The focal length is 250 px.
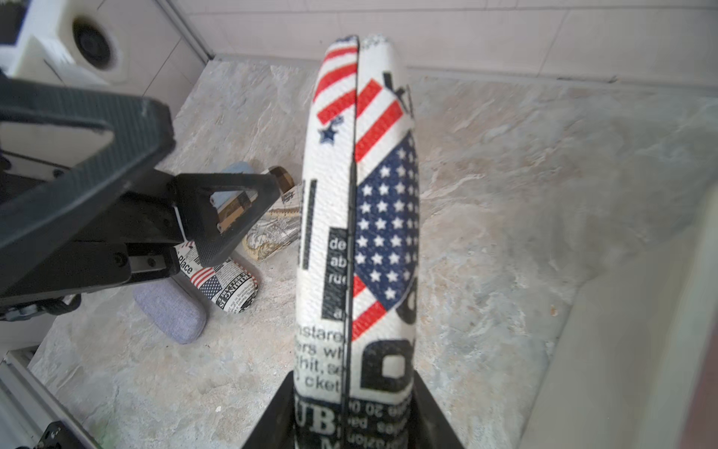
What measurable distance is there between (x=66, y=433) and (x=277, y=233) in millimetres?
423

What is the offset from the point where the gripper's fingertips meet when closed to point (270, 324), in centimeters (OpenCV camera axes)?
(-11.5, 6.9, 28.1)

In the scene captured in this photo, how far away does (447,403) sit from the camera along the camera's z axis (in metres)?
0.28

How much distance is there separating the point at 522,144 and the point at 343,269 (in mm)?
404

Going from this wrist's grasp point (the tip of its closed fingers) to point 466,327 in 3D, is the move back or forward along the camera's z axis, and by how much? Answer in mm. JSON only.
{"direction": "forward", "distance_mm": 209}

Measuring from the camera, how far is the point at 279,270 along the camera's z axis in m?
0.40

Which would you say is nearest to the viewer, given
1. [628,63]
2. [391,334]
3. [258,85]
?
[391,334]

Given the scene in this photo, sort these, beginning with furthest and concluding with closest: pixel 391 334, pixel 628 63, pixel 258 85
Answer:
pixel 258 85 > pixel 628 63 > pixel 391 334

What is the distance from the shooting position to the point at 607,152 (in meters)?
0.32

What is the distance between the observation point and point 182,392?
0.38m

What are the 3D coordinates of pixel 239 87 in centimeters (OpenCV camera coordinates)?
(-24.6, -31.9, 57.2)

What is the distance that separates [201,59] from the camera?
0.66 m

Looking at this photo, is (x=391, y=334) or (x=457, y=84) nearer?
(x=391, y=334)

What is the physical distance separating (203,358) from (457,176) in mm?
461

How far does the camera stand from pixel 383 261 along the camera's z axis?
6.5 cm

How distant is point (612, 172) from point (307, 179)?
16.78 inches

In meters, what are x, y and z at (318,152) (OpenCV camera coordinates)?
(-0.008, -0.022, 0.069)

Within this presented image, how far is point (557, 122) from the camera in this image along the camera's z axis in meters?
0.35

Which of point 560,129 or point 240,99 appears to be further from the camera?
point 240,99

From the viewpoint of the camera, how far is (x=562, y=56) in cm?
35.8

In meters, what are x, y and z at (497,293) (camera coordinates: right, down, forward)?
(0.182, 0.063, 0.306)

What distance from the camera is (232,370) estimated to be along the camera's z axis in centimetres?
37.1

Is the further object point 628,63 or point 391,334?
point 628,63

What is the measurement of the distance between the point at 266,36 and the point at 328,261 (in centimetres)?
62.3

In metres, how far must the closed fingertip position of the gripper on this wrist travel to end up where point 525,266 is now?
0.30

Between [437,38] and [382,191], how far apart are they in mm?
457

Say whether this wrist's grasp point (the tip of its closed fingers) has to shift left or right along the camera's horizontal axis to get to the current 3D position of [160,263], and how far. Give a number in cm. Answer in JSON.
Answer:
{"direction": "left", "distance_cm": 14.2}
